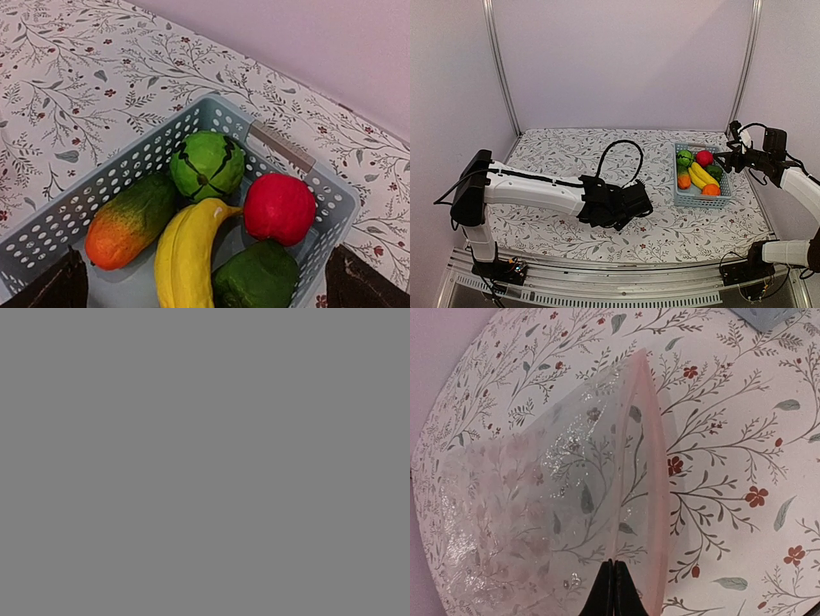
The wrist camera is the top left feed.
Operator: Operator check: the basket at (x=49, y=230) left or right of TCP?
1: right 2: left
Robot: 2
